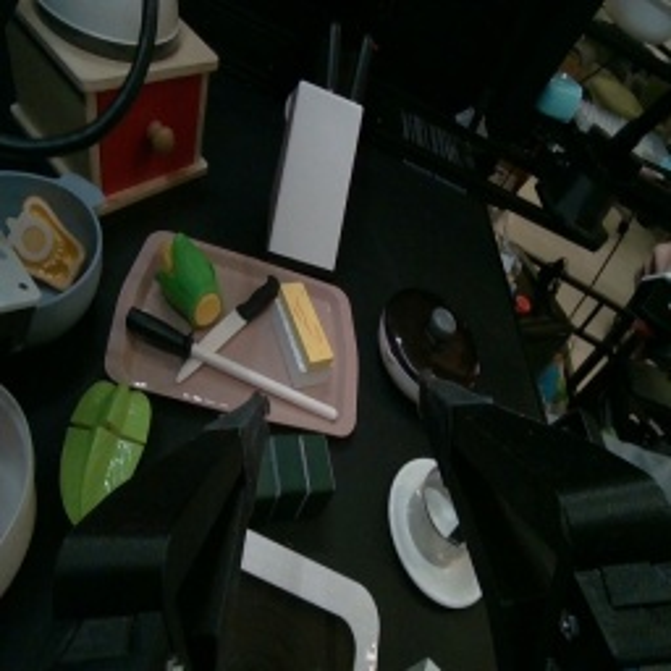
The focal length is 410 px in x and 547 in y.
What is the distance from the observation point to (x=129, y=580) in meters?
0.06

